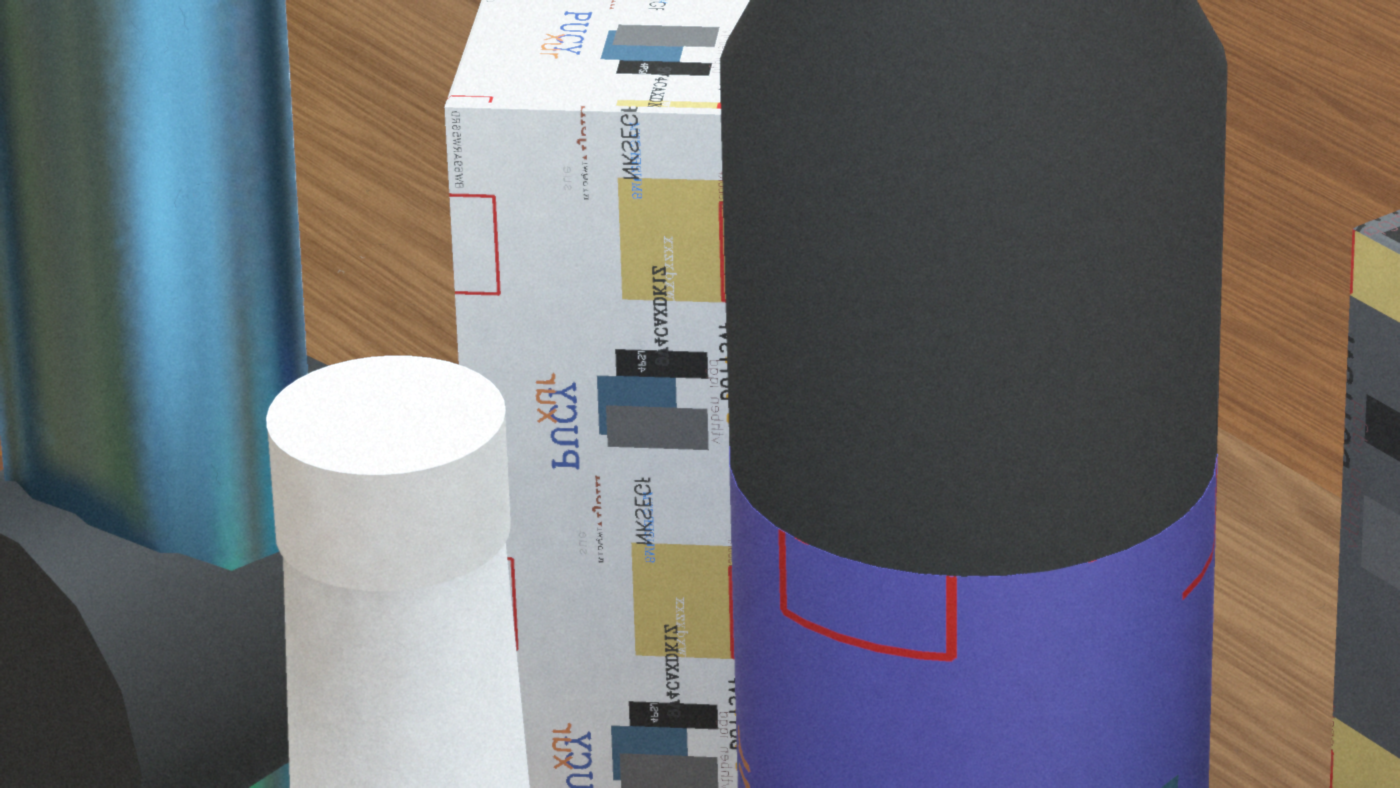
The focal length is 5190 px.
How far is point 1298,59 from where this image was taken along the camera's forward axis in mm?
3469

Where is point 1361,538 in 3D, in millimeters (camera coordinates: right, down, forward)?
(130, 29, 1024)

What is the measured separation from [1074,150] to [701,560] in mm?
234

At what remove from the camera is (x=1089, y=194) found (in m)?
0.867

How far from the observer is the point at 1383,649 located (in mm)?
1029

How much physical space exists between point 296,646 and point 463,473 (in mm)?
36

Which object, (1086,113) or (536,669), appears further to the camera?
(536,669)

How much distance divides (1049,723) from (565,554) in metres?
0.188

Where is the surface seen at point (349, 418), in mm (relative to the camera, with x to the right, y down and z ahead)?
(-44, 3, 654)

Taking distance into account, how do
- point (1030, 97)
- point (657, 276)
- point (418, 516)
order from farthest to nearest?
point (657, 276) → point (1030, 97) → point (418, 516)

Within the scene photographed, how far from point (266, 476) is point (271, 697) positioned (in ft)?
0.117

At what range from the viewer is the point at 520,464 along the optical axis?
3.508 ft

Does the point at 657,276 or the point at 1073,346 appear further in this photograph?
the point at 657,276

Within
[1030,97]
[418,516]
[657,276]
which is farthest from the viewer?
[657,276]

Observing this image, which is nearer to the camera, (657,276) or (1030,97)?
(1030,97)

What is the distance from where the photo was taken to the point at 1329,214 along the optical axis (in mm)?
3273

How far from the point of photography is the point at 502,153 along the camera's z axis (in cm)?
103.4

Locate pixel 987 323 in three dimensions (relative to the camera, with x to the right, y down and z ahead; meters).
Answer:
(0.048, -0.012, 0.875)

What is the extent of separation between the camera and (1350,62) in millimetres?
3463

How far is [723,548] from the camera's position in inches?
42.27

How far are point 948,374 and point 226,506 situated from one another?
0.451ft

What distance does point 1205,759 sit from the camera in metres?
0.956
